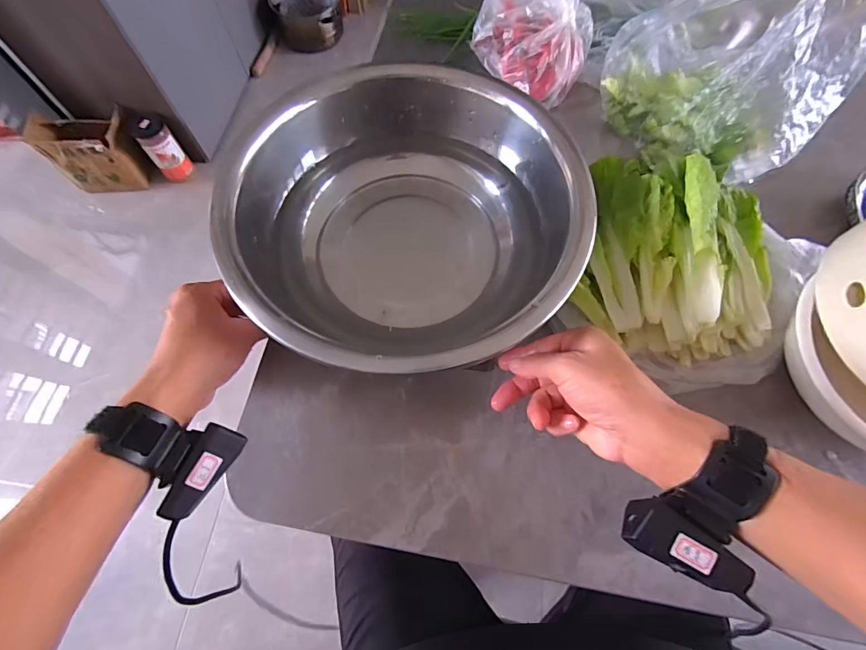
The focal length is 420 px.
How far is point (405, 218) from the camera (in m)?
0.356
